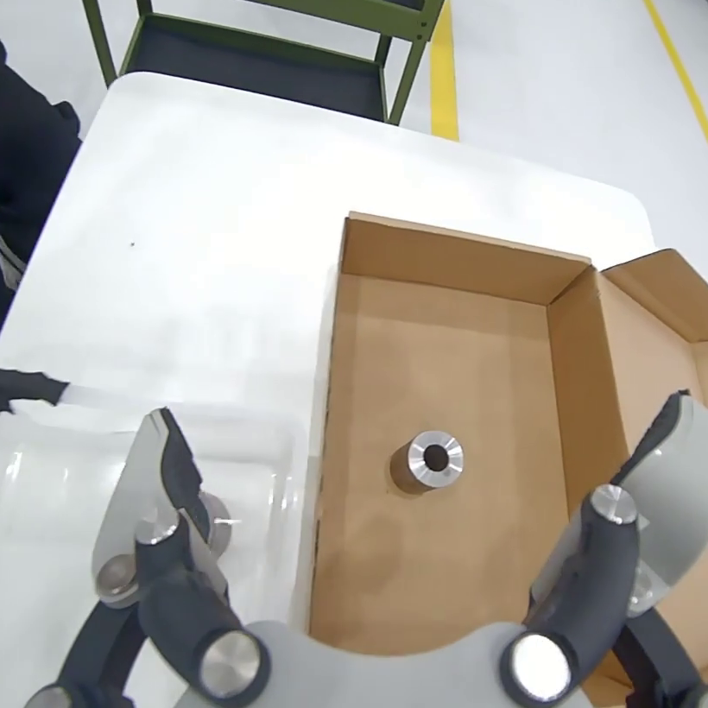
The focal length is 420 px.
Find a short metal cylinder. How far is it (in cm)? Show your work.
Position in the image: (427, 464)
Edge pixels: (420, 434), (433, 489)
Apparent size = sqrt((433 - 420)^2 + (489 - 434)^2) = 57 px
Physical size: about 3.6 cm
Distance from the camera = focal length * physical size / apparent size = 420 * 3.6 / 57 = 26.5 cm
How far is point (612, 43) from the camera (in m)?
1.801
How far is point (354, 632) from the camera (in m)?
0.266
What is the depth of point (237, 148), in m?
0.376
